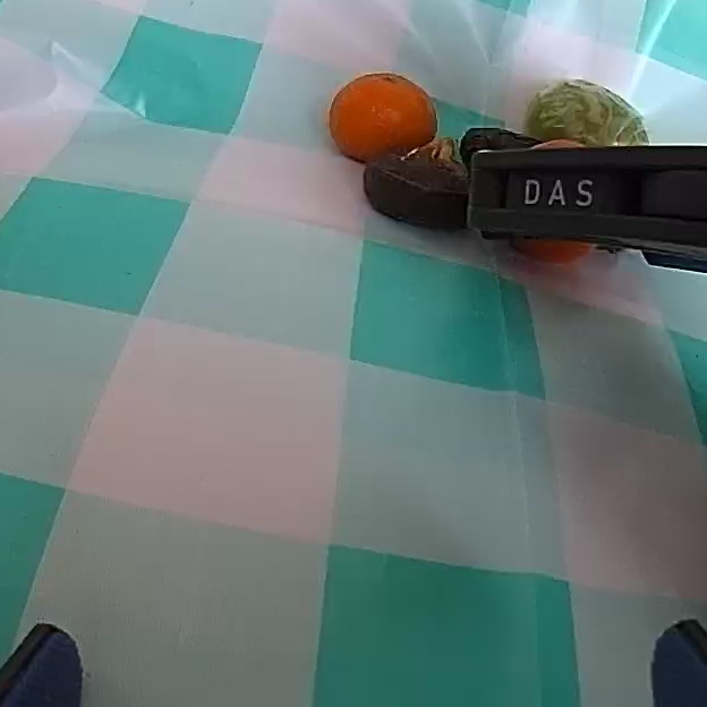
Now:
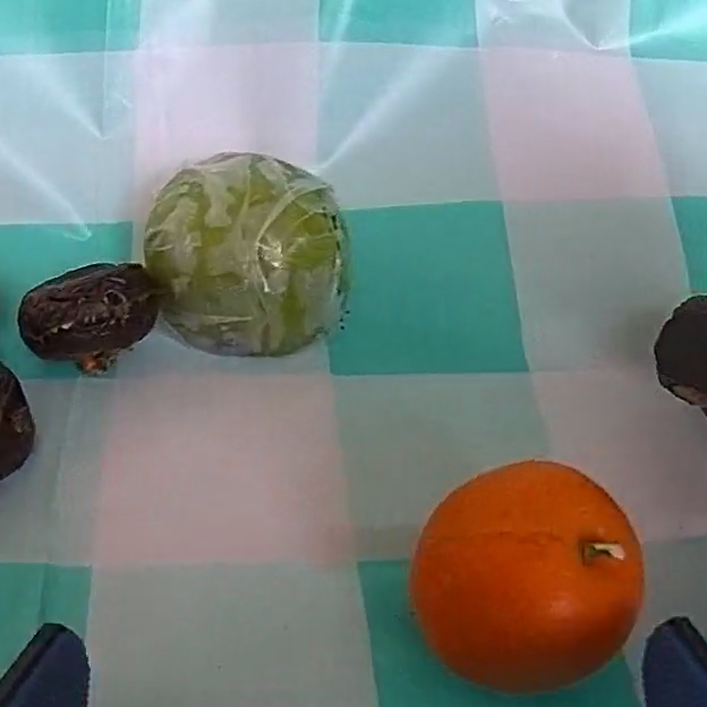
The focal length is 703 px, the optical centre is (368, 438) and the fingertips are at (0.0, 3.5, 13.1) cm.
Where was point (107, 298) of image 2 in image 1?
[527, 147]
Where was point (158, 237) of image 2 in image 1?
[551, 119]
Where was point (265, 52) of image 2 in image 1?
[601, 48]
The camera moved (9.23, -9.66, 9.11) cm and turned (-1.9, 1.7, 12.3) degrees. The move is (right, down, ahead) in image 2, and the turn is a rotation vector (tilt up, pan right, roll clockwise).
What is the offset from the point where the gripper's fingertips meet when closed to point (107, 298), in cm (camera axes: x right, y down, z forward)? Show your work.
Same point in image 1: (527, 147)
Lens distortion: too large to triangulate
Depth ≈ 16.2 cm
Right of the camera ≈ -6.4 cm
Down from the camera ≈ -3.5 cm
Offset = (right, down, depth) - fingertips = (-6.4, -3.5, 16.2) - (0.0, 3.5, 13.1) = (-6.4, -7.0, 3.1) cm
Between the fingers? no
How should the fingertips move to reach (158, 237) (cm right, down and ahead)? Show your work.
Same point in image 1: (551, 119)
Lens distortion: too large to triangulate
Depth ≈ 17.1 cm
Right of the camera ≈ -5.4 cm
Down from the camera ≈ -5.2 cm
Offset = (right, down, depth) - fingertips = (-5.4, -5.2, 17.1) - (0.0, 3.5, 13.1) = (-5.4, -8.7, 4.0) cm
Between the fingers? no
